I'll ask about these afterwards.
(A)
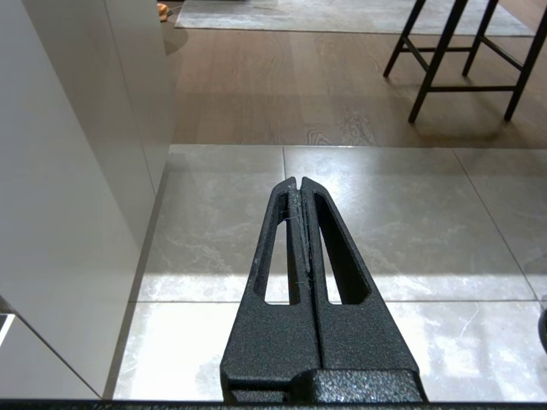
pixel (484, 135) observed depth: 1.47 m
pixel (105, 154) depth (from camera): 0.65 m
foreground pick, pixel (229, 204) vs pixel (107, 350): pixel (107, 350)
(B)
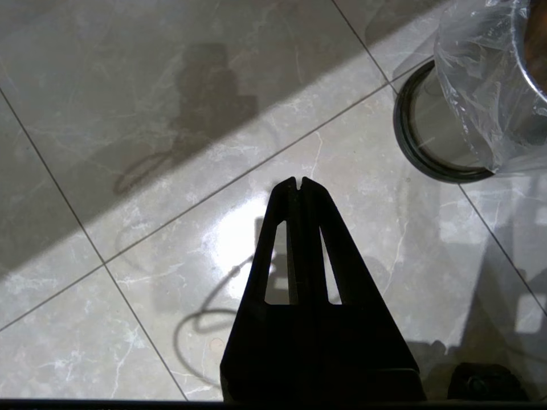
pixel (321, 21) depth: 0.71 m
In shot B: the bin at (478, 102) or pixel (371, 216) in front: the bin at (478, 102)
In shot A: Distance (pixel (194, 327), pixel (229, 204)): 0.40 m
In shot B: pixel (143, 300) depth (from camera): 0.66 m
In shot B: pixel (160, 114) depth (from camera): 0.69 m
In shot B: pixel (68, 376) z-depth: 0.66 m
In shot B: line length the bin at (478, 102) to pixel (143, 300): 0.60 m
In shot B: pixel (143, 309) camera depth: 0.66 m
